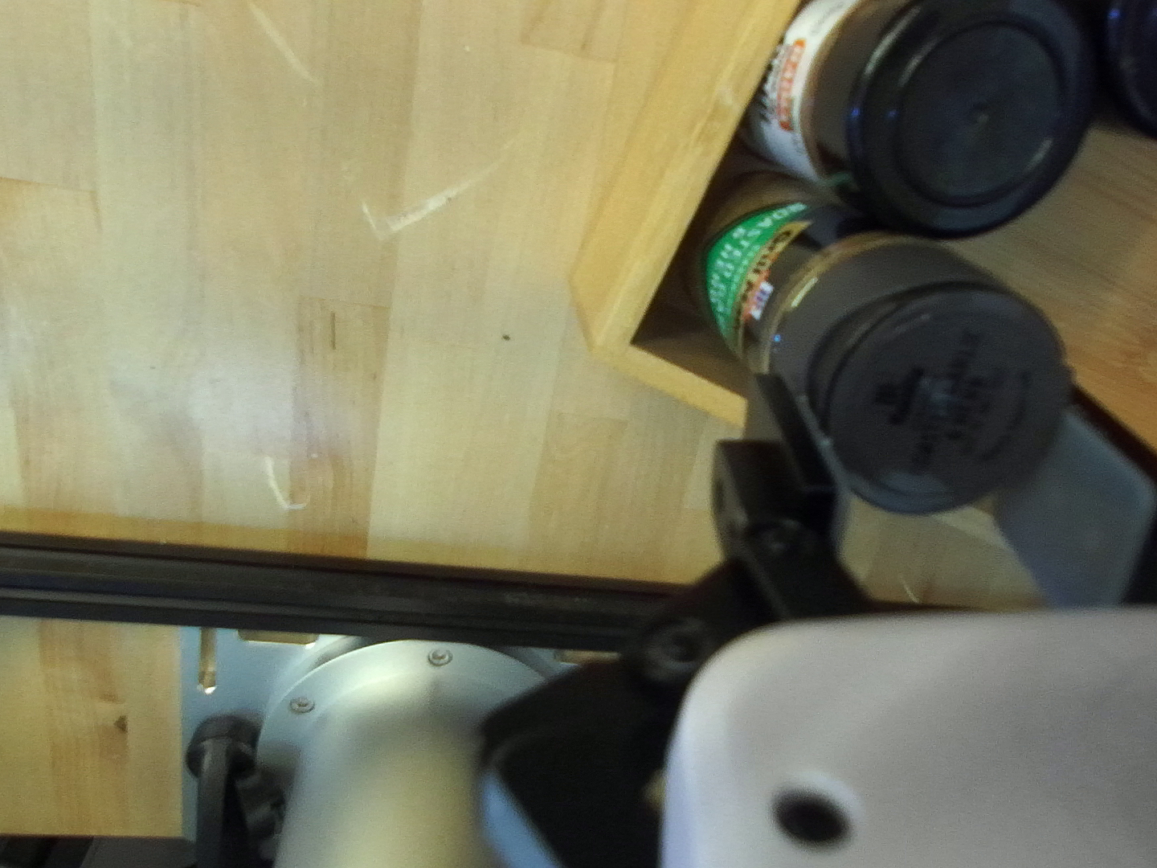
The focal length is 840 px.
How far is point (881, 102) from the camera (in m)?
0.143
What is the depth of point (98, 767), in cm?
34.2
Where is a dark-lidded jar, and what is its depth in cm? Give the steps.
Pixel: (911, 350)
Edge pixels: (798, 399), (961, 259)
Span in pixels = √((961 - 798)² + (399 - 259)²) = 215 px
Real span ≈ 3.5 cm
Distance from the camera = focal length · real span / span in pixels = 840 · 3.5 / 215 = 13.7 cm
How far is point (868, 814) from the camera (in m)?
0.071
